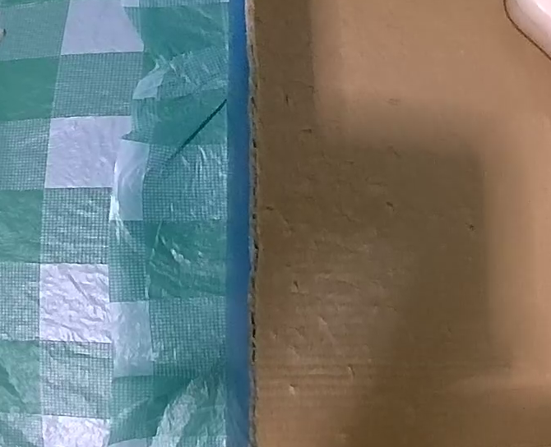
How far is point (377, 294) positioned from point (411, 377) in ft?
0.118

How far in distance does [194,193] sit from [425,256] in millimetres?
94

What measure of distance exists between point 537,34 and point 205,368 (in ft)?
0.718

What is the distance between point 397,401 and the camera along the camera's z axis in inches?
7.35

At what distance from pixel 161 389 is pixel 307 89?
131 millimetres

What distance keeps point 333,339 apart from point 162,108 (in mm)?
111

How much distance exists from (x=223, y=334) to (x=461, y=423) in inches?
4.21

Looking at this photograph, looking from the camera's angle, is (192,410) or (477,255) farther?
(477,255)

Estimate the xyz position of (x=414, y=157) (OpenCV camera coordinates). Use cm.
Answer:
(5.7, -2.9, 20.3)

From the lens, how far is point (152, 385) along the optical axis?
175 millimetres

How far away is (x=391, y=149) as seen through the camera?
202 millimetres

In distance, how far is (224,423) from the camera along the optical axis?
176 mm

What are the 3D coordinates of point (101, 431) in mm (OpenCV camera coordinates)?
(-65, 77, 169)

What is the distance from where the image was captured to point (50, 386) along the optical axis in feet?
0.555

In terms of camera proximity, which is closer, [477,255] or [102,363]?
[102,363]

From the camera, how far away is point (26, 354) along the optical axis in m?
0.170

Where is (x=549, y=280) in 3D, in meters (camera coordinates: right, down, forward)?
(0.125, 0.020, 0.204)

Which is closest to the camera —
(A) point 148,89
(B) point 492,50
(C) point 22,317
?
(C) point 22,317

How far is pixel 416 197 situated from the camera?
0.657 feet

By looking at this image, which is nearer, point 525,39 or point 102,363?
point 102,363

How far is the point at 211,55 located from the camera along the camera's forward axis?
0.197m

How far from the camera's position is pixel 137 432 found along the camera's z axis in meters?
0.171

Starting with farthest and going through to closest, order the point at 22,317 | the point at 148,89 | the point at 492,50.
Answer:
the point at 492,50, the point at 148,89, the point at 22,317
